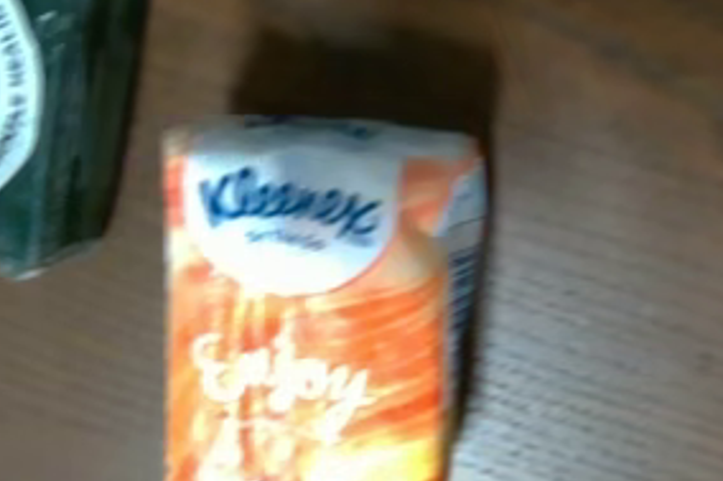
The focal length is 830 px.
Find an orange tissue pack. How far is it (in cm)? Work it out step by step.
Location: (327, 209)
Opposite edges: (169, 310), (461, 333)
Size in the image = √((461 − 169)² + (333 − 310)²) = 293 px
Physical size ≈ 5.1 cm
Depth = focal length × physical size ÷ size in the image = 830 × 5.1 ÷ 293 = 14.4 cm
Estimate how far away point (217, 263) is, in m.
0.14
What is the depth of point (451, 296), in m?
0.15
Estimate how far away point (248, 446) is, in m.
0.15
